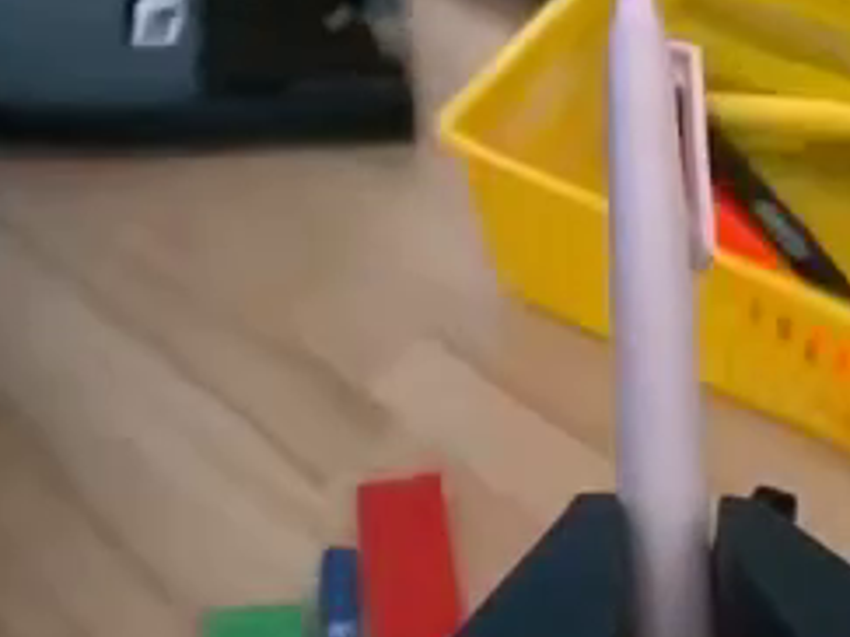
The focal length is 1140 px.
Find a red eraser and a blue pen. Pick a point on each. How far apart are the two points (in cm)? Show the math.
Red eraser: pixel (414, 607), depth ≈ 24.2 cm
Blue pen: pixel (344, 572), depth ≈ 24.7 cm
Gap across the image ≈ 1.7 cm
Depth gap = 24.7 - 24.2 = 0.5 cm
Total distance = √(gap across the image² + depth gap²) = √(1.7² + 0.5²) = 1.8 cm
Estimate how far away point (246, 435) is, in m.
0.271
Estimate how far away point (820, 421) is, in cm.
27.4
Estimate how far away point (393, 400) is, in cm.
28.1
